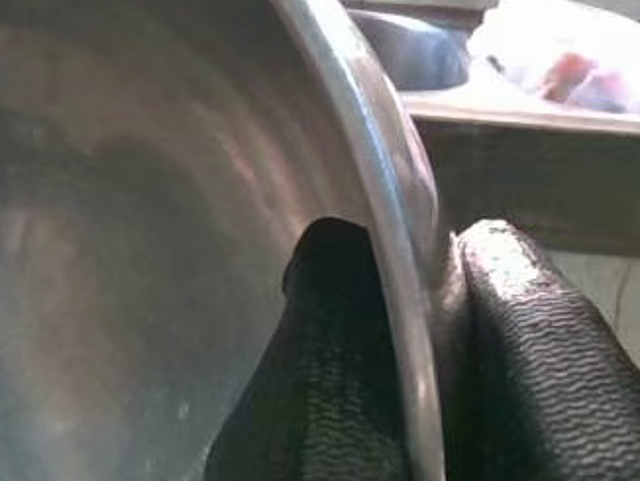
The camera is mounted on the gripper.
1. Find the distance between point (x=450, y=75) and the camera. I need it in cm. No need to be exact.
The camera is 81 centimetres from point (x=450, y=75).
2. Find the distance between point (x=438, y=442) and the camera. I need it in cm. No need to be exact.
The camera is 6 centimetres from point (x=438, y=442).
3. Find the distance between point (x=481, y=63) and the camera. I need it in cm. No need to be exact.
The camera is 72 centimetres from point (x=481, y=63).
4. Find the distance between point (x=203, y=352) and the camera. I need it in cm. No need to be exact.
The camera is 12 centimetres from point (x=203, y=352).
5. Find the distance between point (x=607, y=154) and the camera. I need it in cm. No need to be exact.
The camera is 51 centimetres from point (x=607, y=154).
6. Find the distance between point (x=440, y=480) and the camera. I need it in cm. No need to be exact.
The camera is 6 centimetres from point (x=440, y=480).
